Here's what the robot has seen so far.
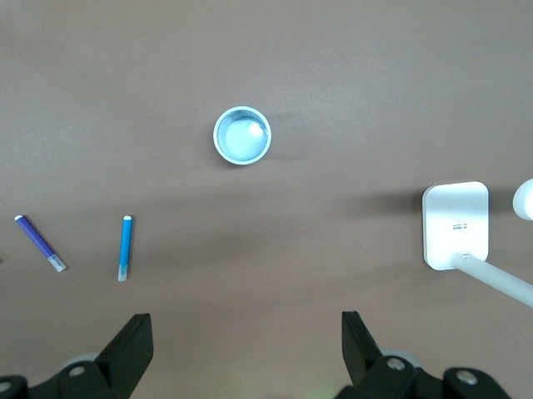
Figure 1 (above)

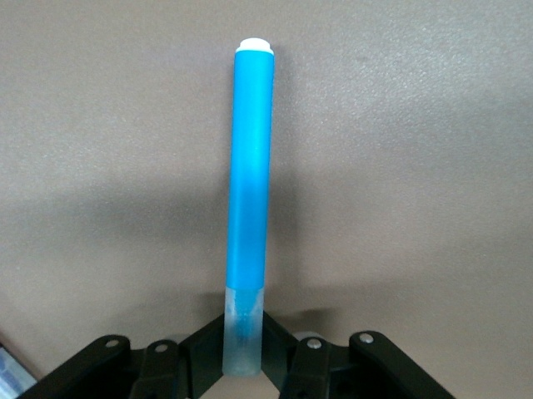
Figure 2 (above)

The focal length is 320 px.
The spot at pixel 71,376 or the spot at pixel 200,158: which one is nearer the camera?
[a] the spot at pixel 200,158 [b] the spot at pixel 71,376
[b]
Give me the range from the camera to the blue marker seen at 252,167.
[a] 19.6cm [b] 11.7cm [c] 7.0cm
[b]
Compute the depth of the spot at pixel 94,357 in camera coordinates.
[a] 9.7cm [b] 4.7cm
[a]
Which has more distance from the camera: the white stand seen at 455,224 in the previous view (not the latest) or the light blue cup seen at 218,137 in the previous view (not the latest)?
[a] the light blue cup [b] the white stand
[b]
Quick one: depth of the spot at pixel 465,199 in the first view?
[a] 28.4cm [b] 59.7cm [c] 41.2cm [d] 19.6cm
[b]
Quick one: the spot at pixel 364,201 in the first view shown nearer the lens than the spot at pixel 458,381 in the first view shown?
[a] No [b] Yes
[a]
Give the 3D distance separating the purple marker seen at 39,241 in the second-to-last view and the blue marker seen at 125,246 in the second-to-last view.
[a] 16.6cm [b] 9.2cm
[a]
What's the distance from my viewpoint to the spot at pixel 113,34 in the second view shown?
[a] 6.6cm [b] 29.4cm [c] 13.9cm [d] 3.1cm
[c]
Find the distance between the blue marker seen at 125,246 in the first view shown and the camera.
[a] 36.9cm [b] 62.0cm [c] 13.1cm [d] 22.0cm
[b]
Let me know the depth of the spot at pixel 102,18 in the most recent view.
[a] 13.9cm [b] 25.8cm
[a]
